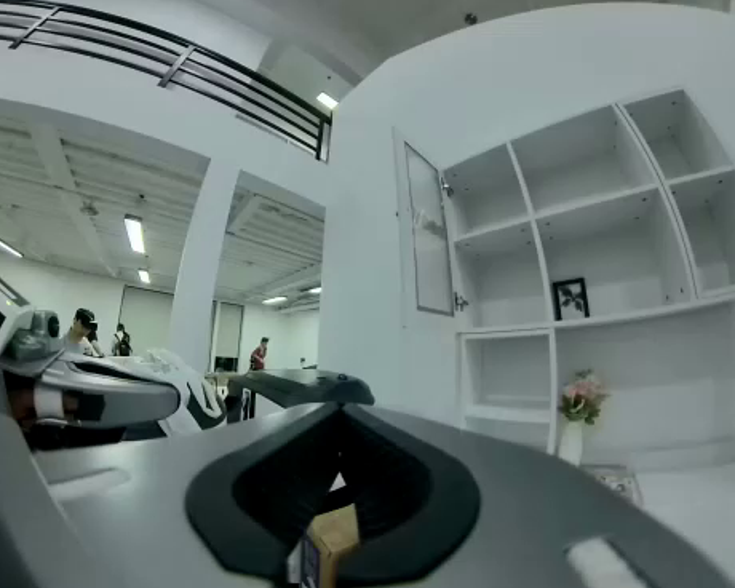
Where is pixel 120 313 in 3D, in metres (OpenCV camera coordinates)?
(-5.453, 0.492, 3.790)

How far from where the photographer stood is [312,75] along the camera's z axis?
3.281m

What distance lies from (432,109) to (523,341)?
1.388 meters

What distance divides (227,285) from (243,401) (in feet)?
15.225

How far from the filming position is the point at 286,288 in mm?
4497

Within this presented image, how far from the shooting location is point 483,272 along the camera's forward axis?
0.953 meters

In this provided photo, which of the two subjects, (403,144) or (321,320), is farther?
(321,320)

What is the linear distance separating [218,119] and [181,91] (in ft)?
1.880

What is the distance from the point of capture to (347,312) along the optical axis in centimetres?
154.2

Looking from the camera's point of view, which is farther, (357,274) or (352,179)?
(352,179)

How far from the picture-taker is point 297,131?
2.084 meters

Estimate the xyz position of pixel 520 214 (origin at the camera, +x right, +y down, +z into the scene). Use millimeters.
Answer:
(616, -310, 873)

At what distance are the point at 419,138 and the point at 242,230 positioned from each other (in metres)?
2.209

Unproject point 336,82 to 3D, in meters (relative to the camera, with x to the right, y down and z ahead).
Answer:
(-0.472, -3.837, 3.489)

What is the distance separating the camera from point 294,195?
1754 millimetres

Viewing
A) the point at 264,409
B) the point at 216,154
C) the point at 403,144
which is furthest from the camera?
the point at 216,154

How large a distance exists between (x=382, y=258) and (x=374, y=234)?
183 millimetres

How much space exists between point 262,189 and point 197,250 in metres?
0.732

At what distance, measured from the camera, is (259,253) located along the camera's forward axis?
3.269 meters

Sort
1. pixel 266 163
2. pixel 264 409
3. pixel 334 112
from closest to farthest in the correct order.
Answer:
pixel 264 409
pixel 266 163
pixel 334 112

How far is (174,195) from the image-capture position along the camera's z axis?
1872mm

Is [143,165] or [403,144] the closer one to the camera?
[403,144]

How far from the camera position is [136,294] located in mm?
4050
